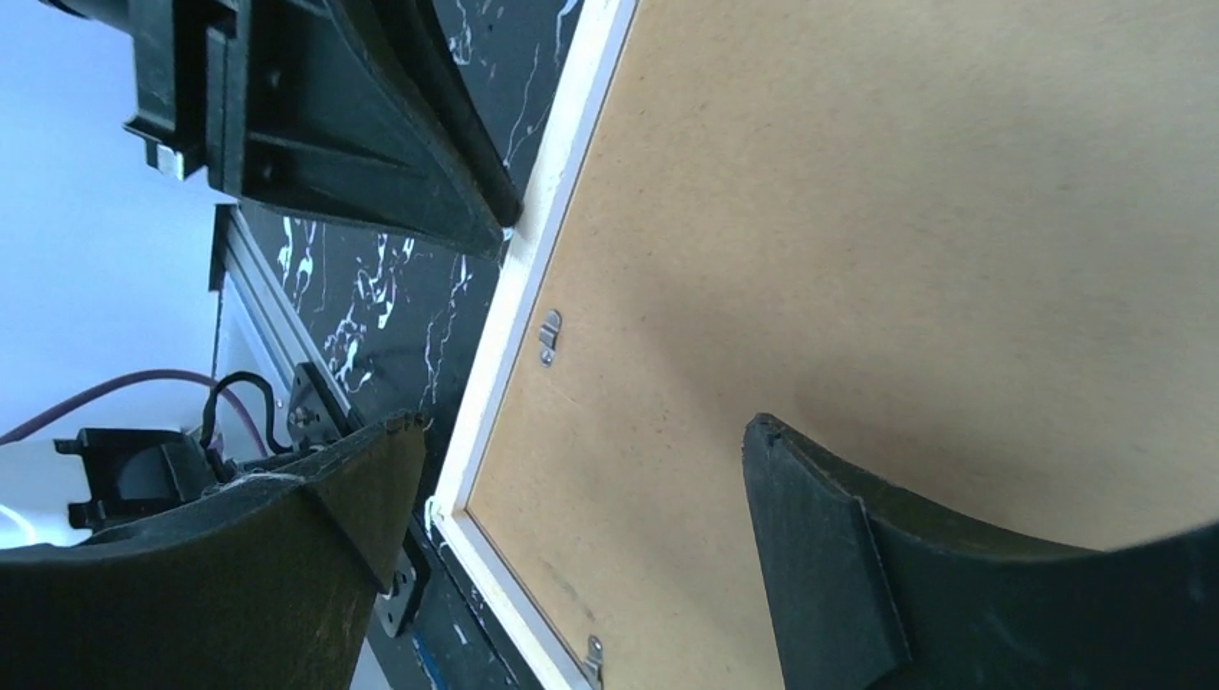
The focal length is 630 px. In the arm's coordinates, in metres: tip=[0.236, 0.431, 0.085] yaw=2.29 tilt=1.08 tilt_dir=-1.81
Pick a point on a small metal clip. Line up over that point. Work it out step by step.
Small metal clip: at (552, 322)
Going straight down, the gripper lands at: (716, 400)
Offset right in the picture ≈ -0.072 m
Offset up in the picture ≈ 0.023 m
Picture right, in the arm's axes = (cos(yaw), sin(yaw)) = (cos(2.29), sin(2.29)) = (-0.659, 0.752)
Picture up, in the arm's axes = (-sin(yaw), cos(yaw)) = (-0.752, -0.659)
Move = offset right * picture right + offset up * picture up = -0.072 * (-0.659, 0.752) + 0.023 * (-0.752, -0.659) = (0.030, -0.069) m
New position = tip + move = (0.236, 0.431) + (0.030, -0.069) = (0.266, 0.362) m
Distance to move = sqrt(0.030^2 + (-0.069)^2) = 0.075 m
Lined up to begin with (within 0.02 m)? 0.075 >= 0.02, so no
